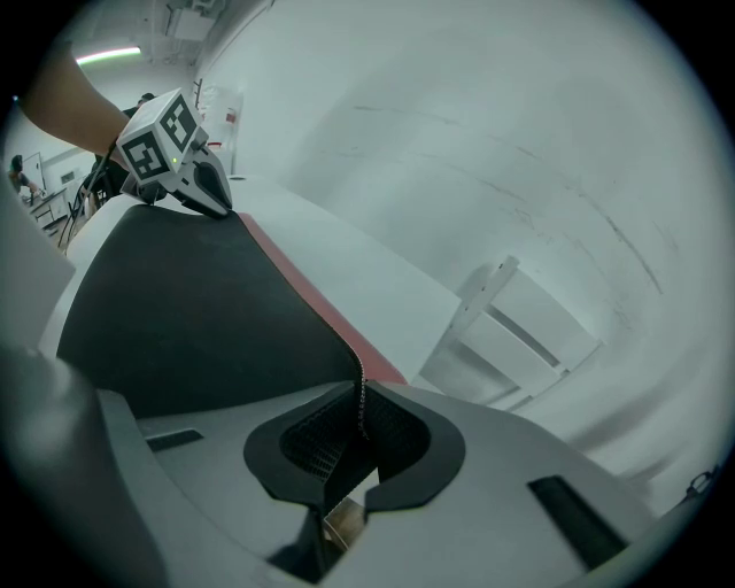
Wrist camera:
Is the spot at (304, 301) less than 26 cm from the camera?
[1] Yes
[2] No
1
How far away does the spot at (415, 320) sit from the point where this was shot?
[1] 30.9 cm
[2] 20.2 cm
2
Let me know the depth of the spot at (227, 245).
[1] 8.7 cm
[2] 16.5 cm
2
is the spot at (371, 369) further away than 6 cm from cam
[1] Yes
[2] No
1
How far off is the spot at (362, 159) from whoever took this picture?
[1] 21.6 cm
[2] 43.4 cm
2
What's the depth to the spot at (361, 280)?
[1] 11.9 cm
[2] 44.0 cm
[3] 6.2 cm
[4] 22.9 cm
4
